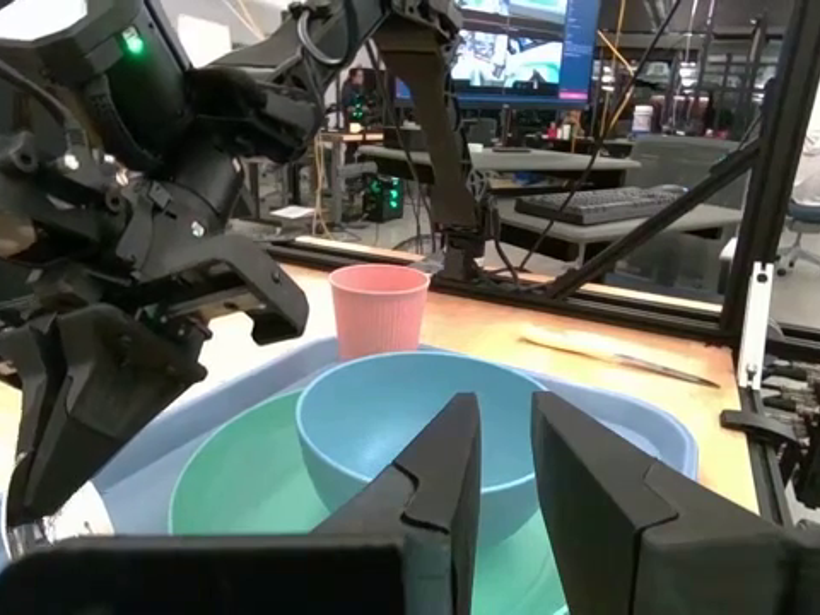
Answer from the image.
The side-to-side move that centers the gripper on the pink cup is 6.5cm to the left.
